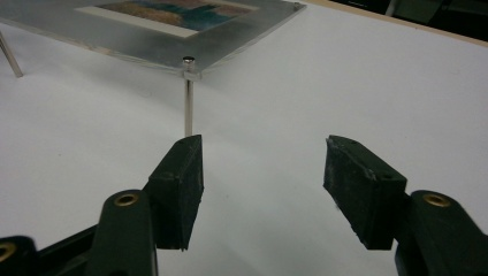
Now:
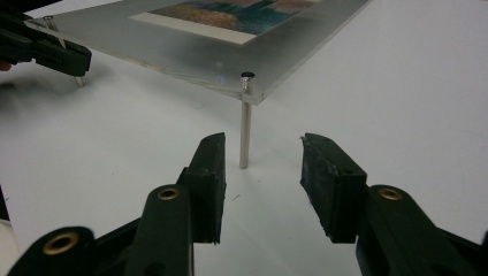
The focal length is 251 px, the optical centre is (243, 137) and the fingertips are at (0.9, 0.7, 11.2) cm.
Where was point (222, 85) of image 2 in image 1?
[165, 65]
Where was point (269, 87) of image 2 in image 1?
[208, 68]
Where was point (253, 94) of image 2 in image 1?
[194, 73]
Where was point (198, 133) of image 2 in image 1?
[148, 120]
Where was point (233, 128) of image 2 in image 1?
[179, 113]
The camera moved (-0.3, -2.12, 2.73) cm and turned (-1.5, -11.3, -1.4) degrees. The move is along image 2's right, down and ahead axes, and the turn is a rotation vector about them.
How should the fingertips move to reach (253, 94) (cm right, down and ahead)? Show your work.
Match in image 1: (194, 73)
Lens distortion: small
With the camera's turn undone = (194, 73) rotated by (1.5, 11.3, 1.4) degrees = (246, 67)
Disparity in y = 67 - 94 = -27 px
Pixels from centre = 67 - 137 = -70 px
Depth = (focal length * move down - pixels from centre * move ahead) / disparity = (251 * (-2.12) - (-70) * 2.73) / (-27) = (-532.12 - (-191.1)) / (-27) = -341.02 / (-27) = 12.6 cm
Right of the camera = (x - centre x) * depth / focal length = (253 - 243) * 12.6 / 251 = 0.5 cm
Down from the camera = (y - centre y) * depth / focal length = (94 - 137) * 12.6 / 251 = -2.2 cm
From the fingertips = (right, down, depth) - fingertips = (0.5, -2.2, 12.6) - (0.9, 0.7, 11.2) = (-0.4, -2.9, 1.4) cm
Between the fingers? no
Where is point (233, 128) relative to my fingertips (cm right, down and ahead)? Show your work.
Match in image 1: (179, 113)
Lens distortion: small
With the camera's turn undone = (179, 113) rotated by (1.5, 11.3, 1.4) degrees = (230, 106)
Disparity in y = 106 - 128 = -22 px
Pixels from centre = 106 - 137 = -31 px
Depth = (focal length * move down - pixels from centre * move ahead) / disparity = (251 * (-2.12) - (-31) * 2.73) / (-22) = (-532.12 - (-84.63)) / (-22) = -447.49 / (-22) = 20.3 cm
Right of the camera = (x - centre x) * depth / focal length = (233 - 243) * 20.3 / 251 = -0.8 cm
Down from the camera = (y - centre y) * depth / focal length = (128 - 137) * 20.3 / 251 = -0.7 cm
From the fingertips = (right, down, depth) - fingertips = (-0.8, -0.7, 20.3) - (0.9, 0.7, 11.2) = (-1.7, -1.4, 9.1) cm
Between the fingers? no
